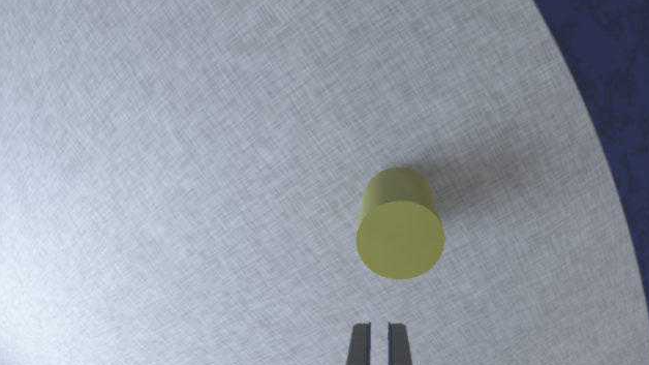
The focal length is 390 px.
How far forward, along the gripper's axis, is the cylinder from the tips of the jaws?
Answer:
8.9 centimeters
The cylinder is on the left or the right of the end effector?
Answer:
right
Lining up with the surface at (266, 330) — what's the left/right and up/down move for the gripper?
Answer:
left: 10.0 centimeters / down: 13.8 centimeters
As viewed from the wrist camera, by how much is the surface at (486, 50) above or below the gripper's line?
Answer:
up: 9.6 centimeters
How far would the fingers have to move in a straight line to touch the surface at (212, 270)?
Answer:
22.2 centimeters
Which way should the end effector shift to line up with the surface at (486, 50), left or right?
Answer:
right
